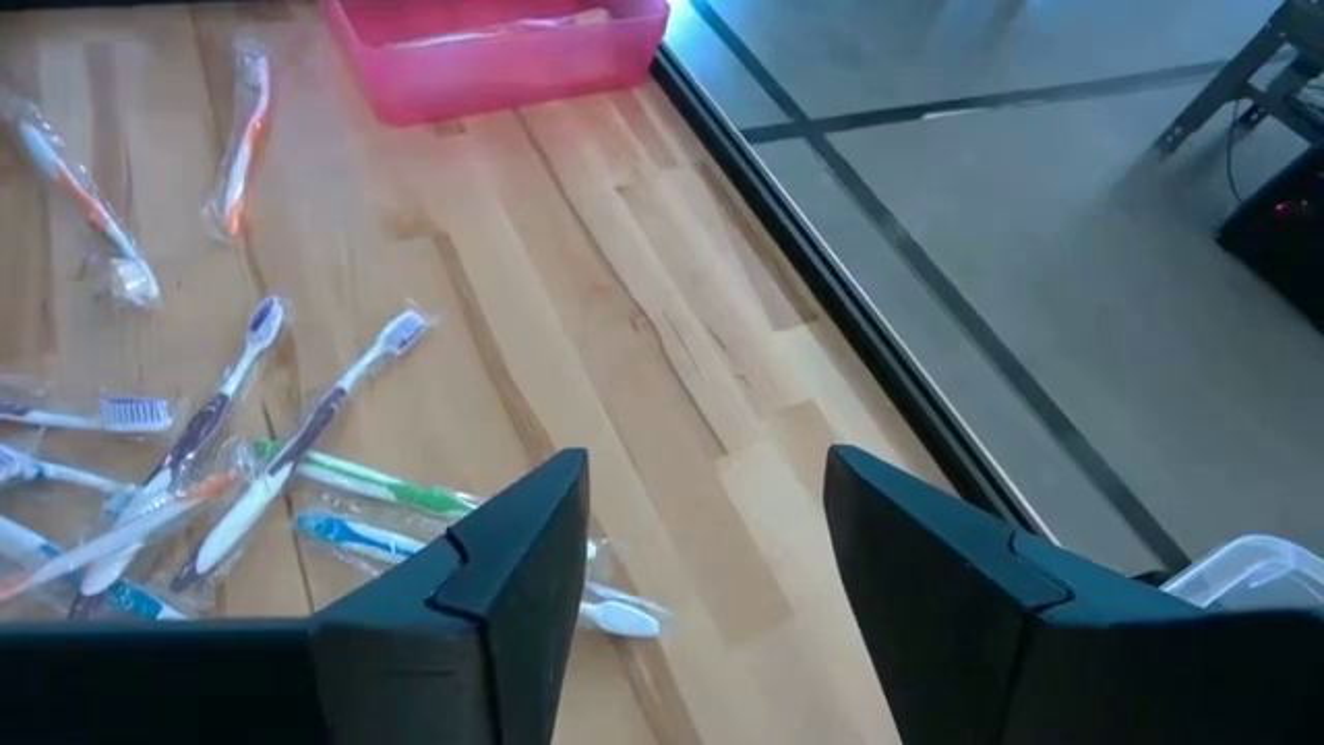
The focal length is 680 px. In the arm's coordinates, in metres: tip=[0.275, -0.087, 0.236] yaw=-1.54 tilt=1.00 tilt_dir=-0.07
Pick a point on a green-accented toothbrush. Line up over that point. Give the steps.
Green-accented toothbrush: at (323, 468)
Where the gripper would land: (601, 725)
Offset right in the picture ≈ -0.150 m
Offset up in the picture ≈ 0.113 m
Picture right, in the arm's axes = (cos(yaw), sin(yaw)) = (cos(-1.54), sin(-1.54)) = (0.031, -1.000)
Picture up, in the arm's axes = (-sin(yaw), cos(yaw)) = (1.000, 0.031)
Move = offset right * picture right + offset up * picture up = -0.150 * (0.031, -1.000) + 0.113 * (1.000, 0.031) = (0.108, 0.154) m
Goal = tip + move = (0.275, -0.087) + (0.108, 0.154) = (0.383, 0.067) m
Distance to move = sqrt(0.108^2 + 0.154^2) = 0.188 m
Lined up already (within 0.02 m)? 0.188 >= 0.02, so no
